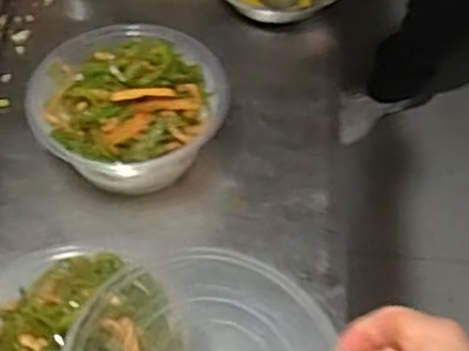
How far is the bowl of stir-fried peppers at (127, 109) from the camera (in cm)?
67.1
